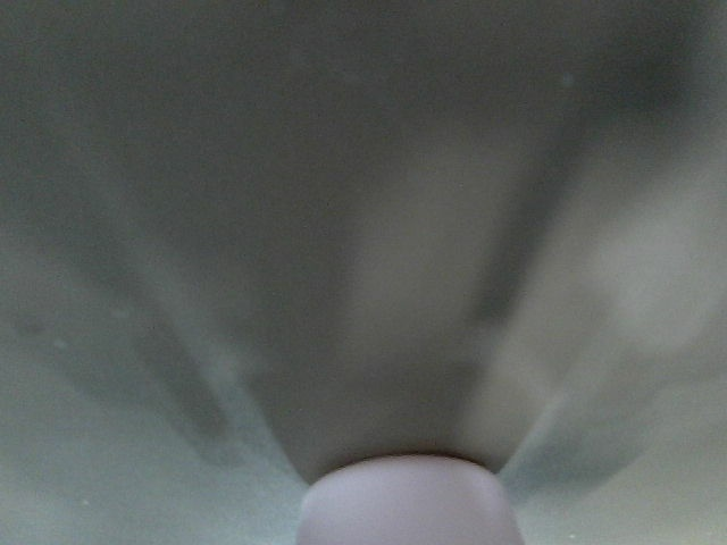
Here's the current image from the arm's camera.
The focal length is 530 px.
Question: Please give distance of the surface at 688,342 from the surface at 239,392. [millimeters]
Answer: They're about 87 millimeters apart.

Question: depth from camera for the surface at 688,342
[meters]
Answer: The camera is 0.098 meters from the surface at 688,342.

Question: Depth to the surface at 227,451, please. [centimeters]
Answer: I'd say 12.9 centimeters.

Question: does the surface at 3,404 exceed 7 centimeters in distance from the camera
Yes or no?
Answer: Yes

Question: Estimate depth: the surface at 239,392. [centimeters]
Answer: I'd estimate 10.6 centimeters.

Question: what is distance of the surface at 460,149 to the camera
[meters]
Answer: The camera is 0.061 meters from the surface at 460,149.

